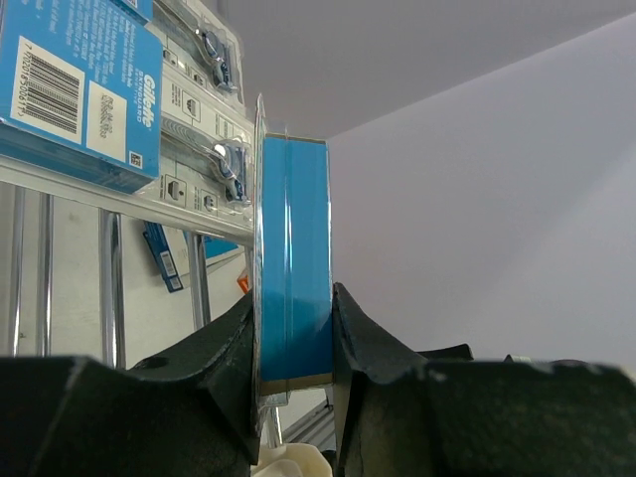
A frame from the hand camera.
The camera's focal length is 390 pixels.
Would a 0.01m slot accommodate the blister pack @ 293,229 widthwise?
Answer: no
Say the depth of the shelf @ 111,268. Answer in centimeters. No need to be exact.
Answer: 18
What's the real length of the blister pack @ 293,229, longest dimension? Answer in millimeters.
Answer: 79
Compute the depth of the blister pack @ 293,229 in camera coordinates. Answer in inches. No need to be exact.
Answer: 5
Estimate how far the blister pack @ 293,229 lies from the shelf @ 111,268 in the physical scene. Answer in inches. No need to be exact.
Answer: 4
